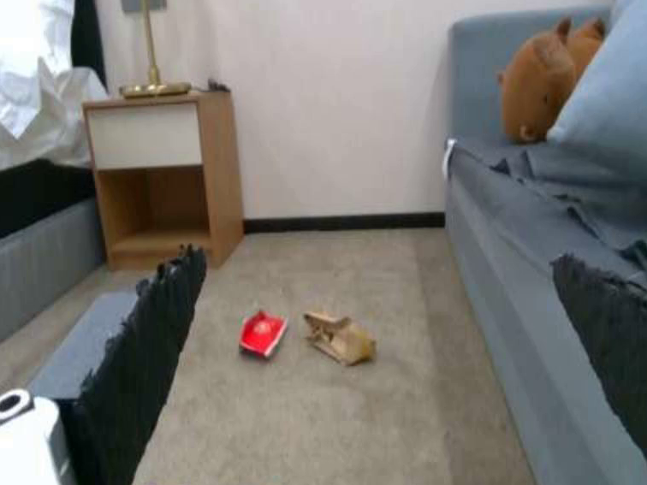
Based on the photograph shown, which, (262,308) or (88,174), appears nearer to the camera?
(262,308)

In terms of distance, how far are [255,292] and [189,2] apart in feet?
3.020

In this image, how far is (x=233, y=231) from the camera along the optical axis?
5.277 ft

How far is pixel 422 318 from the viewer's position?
3.474 ft

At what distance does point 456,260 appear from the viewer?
1292mm

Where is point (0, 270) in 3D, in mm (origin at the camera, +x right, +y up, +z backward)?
(-841, -56, -1114)

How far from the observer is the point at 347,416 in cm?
77.8

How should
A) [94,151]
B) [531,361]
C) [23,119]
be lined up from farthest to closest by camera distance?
[94,151] > [23,119] > [531,361]

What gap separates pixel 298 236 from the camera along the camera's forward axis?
5.472ft

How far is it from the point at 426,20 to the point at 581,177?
941 millimetres

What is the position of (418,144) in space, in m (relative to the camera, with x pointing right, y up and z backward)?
(0.366, 0.281, -1.590)

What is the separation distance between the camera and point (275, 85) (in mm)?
1631

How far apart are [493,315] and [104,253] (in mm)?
1370

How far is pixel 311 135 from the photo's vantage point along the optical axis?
164.5cm

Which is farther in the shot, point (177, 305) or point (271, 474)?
point (271, 474)

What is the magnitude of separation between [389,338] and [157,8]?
1.332 m

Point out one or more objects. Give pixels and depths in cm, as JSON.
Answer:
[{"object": "red wrapper", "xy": [262, 334], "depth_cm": 99.0}, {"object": "paper bag", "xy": [339, 339], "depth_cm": 93.4}]

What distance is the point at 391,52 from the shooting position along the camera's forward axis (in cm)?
154.2
